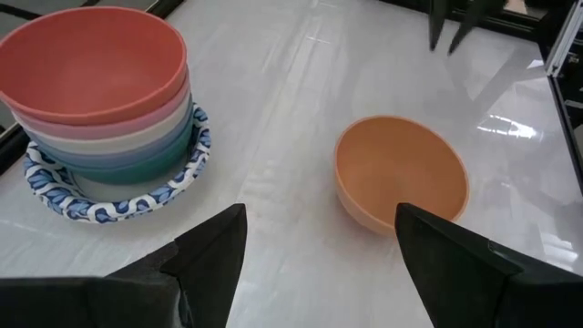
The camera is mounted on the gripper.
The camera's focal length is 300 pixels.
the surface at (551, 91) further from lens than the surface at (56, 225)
Yes.
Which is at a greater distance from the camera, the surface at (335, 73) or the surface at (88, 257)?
surface at (335, 73)
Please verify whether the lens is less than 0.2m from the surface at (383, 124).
No.
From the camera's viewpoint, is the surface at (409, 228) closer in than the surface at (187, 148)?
Yes.
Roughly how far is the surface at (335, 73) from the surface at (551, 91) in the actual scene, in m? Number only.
0.443
